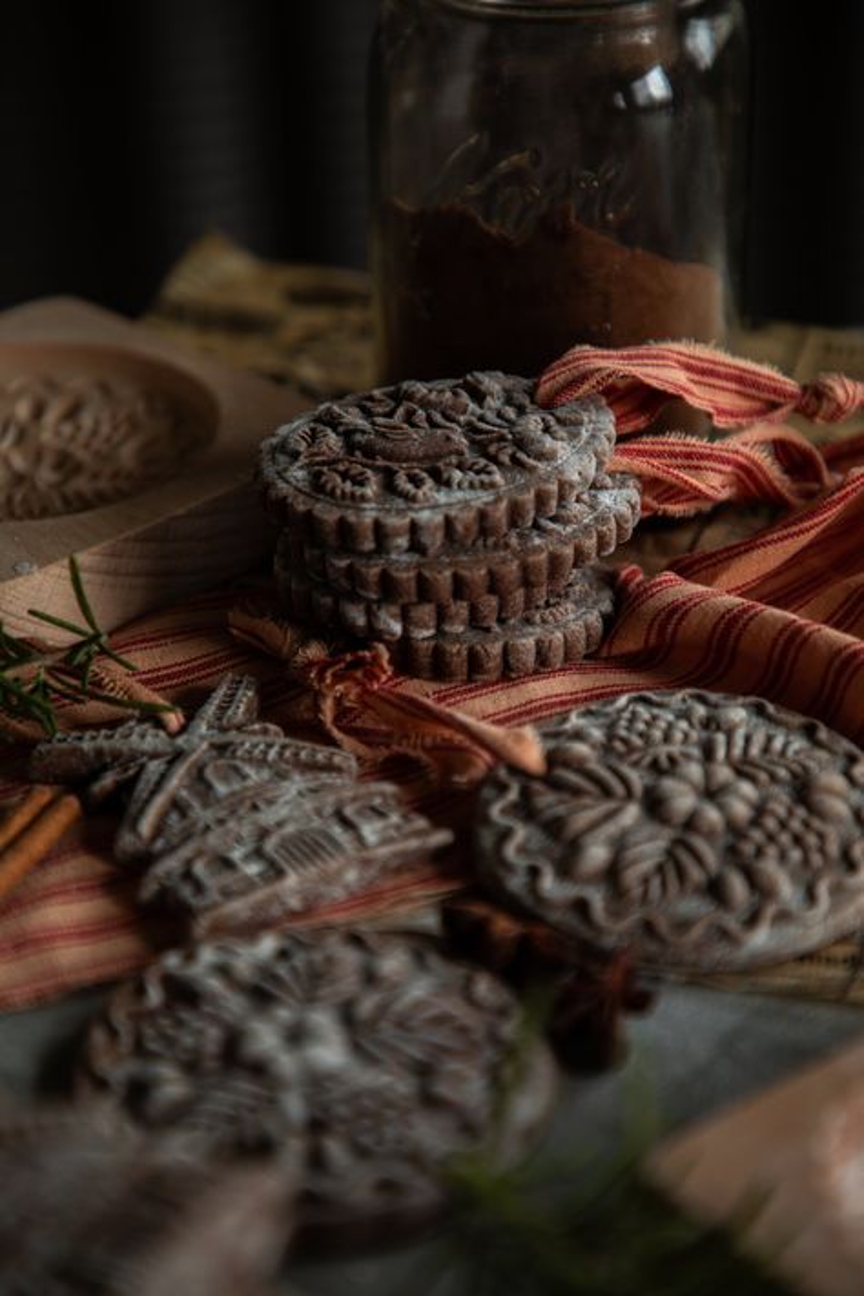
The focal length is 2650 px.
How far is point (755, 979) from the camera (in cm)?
51.6
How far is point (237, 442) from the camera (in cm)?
66.3
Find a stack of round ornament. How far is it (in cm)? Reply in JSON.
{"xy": [451, 524], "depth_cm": 57.0}
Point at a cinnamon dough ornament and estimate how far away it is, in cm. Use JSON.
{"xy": [327, 1067], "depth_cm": 47.6}
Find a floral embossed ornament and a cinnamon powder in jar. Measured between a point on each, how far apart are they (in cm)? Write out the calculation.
Floral embossed ornament: pixel (431, 465), depth ≈ 58.2 cm
Cinnamon powder in jar: pixel (527, 294), depth ≈ 64.9 cm
Offset across the image ≈ 5.2 cm
Depth offset = 64.9 - 58.2 = 6.7 cm
Total distance = sqrt(offset across the image^2 + depth offset^2) = sqrt(5.2^2 + 6.7^2) = 8.5 cm
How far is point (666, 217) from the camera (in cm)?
66.5
